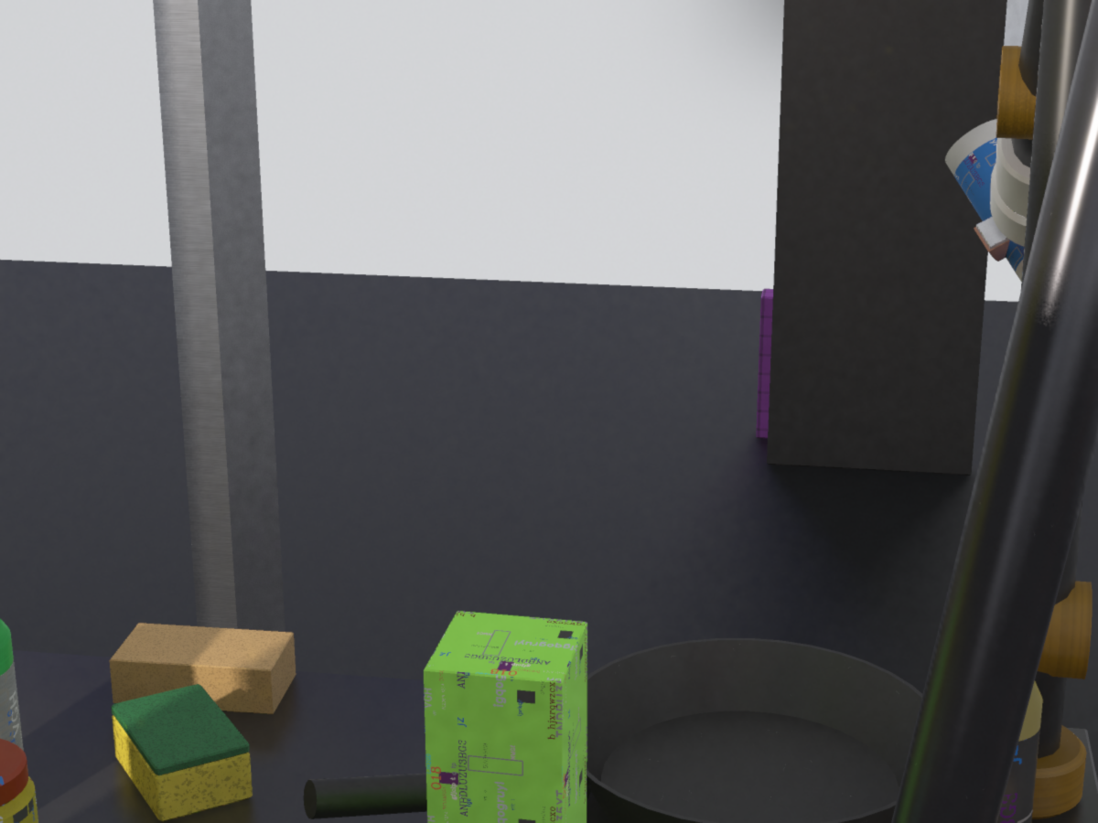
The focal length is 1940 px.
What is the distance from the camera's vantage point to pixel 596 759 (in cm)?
122.5

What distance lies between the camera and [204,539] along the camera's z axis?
2.371 metres

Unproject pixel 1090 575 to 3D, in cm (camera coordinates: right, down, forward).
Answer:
(104.4, 31.7, 373.3)

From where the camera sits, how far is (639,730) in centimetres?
127.4

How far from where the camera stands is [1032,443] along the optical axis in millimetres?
800

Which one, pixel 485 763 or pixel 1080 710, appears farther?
pixel 1080 710

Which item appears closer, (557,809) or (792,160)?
(557,809)

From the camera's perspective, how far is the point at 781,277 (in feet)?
13.593

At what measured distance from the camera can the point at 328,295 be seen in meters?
5.563

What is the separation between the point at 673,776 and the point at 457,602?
242.7cm

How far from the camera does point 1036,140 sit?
1.090 metres

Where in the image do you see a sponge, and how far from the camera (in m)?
(181, 752), 1.181 m

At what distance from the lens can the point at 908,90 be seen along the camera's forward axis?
3.970 metres

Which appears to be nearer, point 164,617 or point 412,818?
point 412,818

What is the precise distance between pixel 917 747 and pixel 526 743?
0.192 m

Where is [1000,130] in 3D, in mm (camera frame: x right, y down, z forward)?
(292, -182, 1251)

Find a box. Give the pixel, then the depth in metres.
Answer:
(208, 663), 1.302 metres

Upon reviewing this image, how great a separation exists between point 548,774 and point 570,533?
2990mm

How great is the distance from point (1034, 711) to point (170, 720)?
52.8cm
